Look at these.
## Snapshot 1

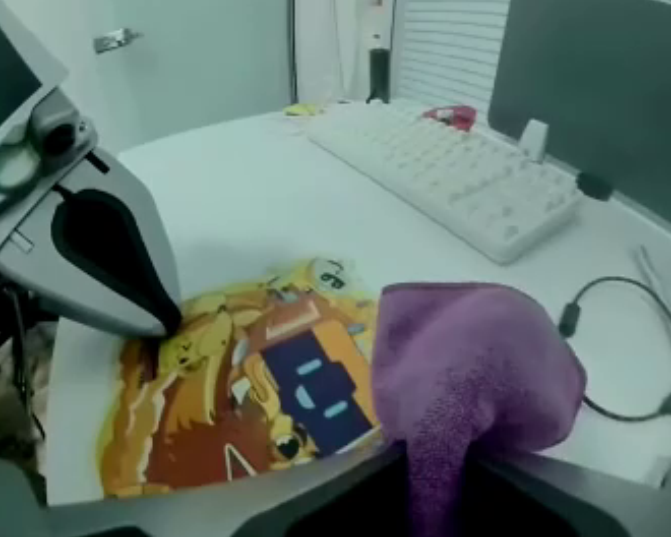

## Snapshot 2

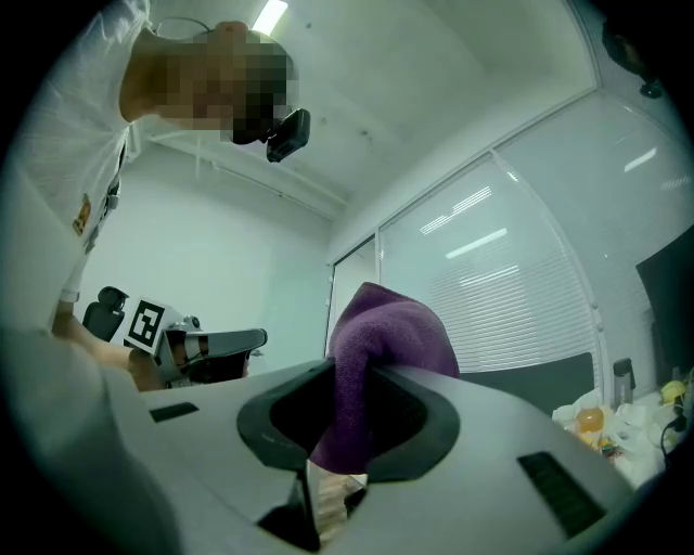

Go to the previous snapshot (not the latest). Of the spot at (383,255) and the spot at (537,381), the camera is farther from the spot at (383,255).
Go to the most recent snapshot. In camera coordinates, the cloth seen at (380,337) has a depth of 10.2 centimeters.
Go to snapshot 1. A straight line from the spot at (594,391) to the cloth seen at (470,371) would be 10.8 centimeters long.
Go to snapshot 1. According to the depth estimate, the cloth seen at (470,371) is 9.6 centimeters from the camera.
